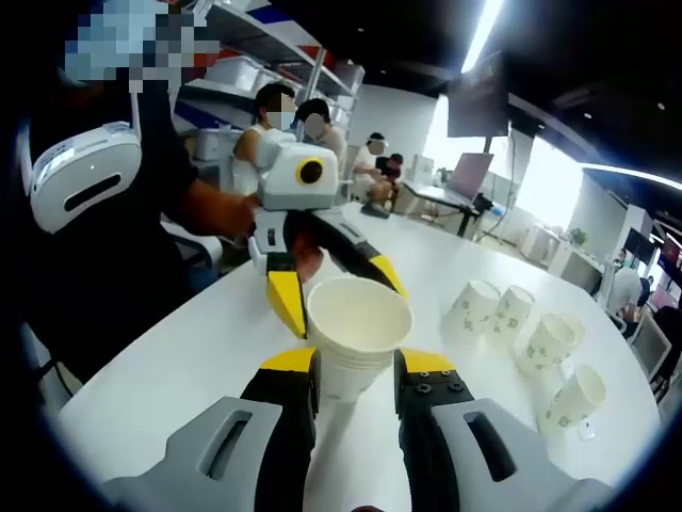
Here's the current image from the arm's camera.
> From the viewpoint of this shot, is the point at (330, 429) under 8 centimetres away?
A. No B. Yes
A
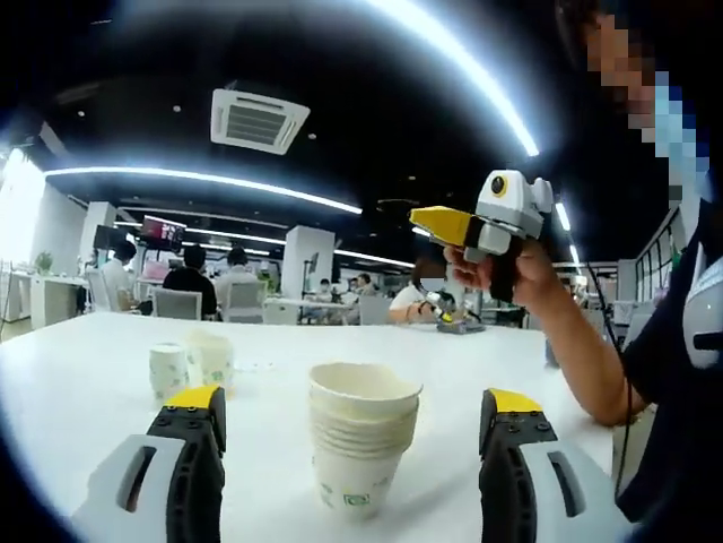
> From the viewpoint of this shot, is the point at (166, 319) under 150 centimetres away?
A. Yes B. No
A
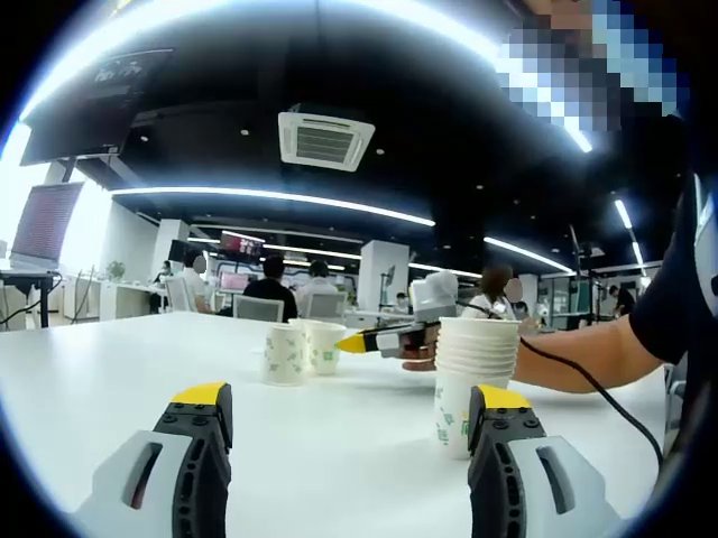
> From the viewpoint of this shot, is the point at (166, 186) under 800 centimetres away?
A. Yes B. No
A
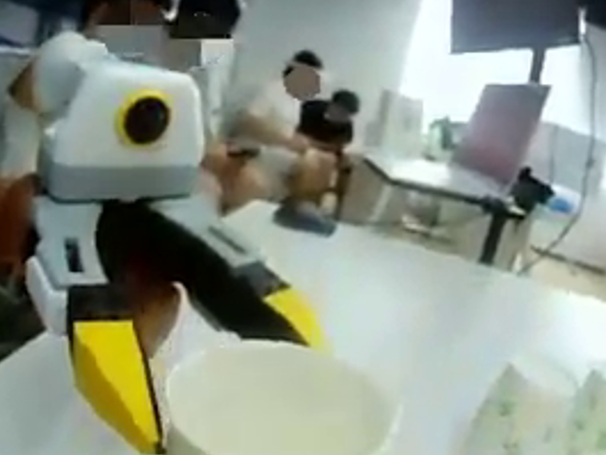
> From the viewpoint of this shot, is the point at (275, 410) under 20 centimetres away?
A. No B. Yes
B
